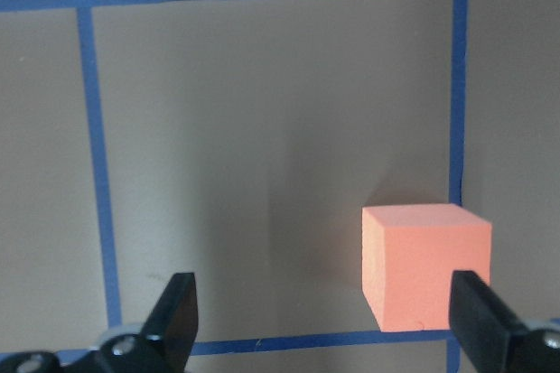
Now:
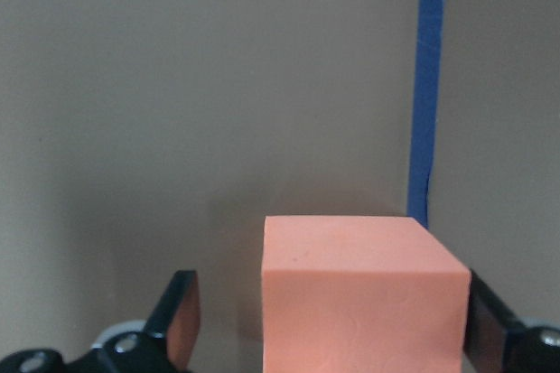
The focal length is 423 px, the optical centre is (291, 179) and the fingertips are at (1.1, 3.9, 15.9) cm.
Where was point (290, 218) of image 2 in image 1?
[379, 207]
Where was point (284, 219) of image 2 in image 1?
[375, 208]
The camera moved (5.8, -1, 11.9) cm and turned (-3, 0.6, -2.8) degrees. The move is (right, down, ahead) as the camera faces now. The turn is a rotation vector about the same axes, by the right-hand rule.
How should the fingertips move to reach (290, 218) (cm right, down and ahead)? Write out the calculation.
Match in image 1: (379, 207)
Lens distortion: small
With the camera's turn undone = (379, 207) rotated by (3, -0.6, 2.8) degrees = (373, 189)
Disparity in x = 373 - 290 = 83 px
Pixels from centre = 373 - 291 = 82 px
Depth = (focal length * move right - pixels from centre * move ahead) / disparity = (423 * 5.8 - 82 * 11.9) / 83 = (2453.4 - 975.8) / 83 = 1477.6 / 83 = 17.8 cm
Right of the camera = (x - centre x) * depth / focal length = (290 - 291) * 17.8 / 423 = 0.0 cm
Down from the camera = (y - centre y) * depth / focal length = (218 - 179) * 17.8 / 423 = 1.6 cm
Offset = (right, down, depth) - fingertips = (0.0, 1.6, 17.8) - (1.1, 3.9, 15.9) = (-1.1, -2.3, 1.9) cm
Would the fingertips close on that exact spot? no
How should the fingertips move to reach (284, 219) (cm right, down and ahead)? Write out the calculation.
Match in image 1: (375, 208)
Lens distortion: small
With the camera's turn undone = (375, 208) rotated by (3, -0.6, 2.8) degrees = (369, 190)
Disparity in x = 369 - 284 = 85 px
Pixels from centre = 369 - 291 = 78 px
Depth = (focal length * move right - pixels from centre * move ahead) / disparity = (423 * 5.8 - 78 * 11.9) / 85 = (2453.4 - 928.2) / 85 = 1525.2 / 85 = 17.9 cm
Right of the camera = (x - centre x) * depth / focal length = (284 - 291) * 17.9 / 423 = -0.3 cm
Down from the camera = (y - centre y) * depth / focal length = (219 - 179) * 17.9 / 423 = 1.7 cm
Offset = (right, down, depth) - fingertips = (-0.3, 1.7, 17.9) - (1.1, 3.9, 15.9) = (-1.4, -2.2, 2.0) cm
Would the fingertips close on that exact spot? no
